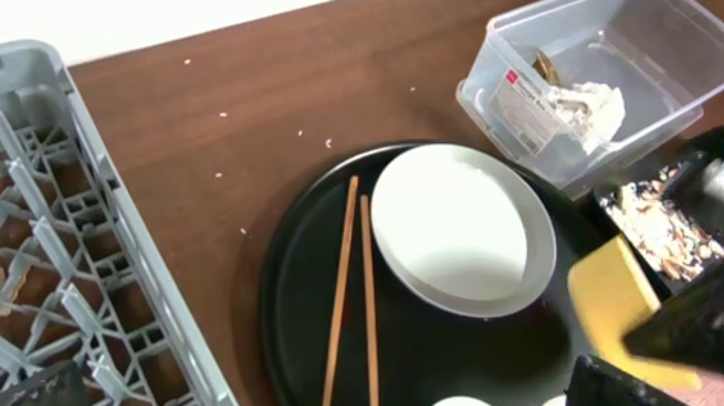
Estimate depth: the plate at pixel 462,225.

505 mm

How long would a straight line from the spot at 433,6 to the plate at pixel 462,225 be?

358 mm

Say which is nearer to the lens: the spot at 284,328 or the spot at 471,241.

the spot at 284,328

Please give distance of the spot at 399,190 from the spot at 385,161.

38 mm

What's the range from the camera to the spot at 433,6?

705 mm

